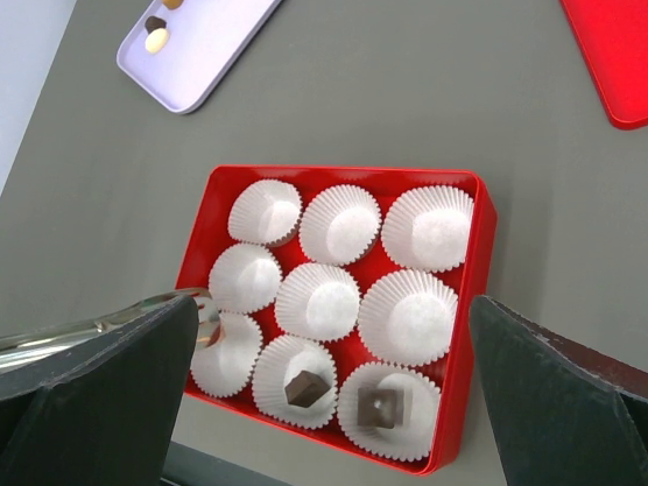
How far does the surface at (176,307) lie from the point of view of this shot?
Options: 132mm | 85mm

132mm

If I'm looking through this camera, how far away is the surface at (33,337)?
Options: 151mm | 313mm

313mm

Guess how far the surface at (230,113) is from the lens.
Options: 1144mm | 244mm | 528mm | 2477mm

528mm

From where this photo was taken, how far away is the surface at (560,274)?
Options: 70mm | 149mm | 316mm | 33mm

316mm

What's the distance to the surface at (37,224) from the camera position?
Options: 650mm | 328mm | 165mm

650mm

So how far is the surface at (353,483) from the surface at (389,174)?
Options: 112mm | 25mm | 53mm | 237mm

237mm

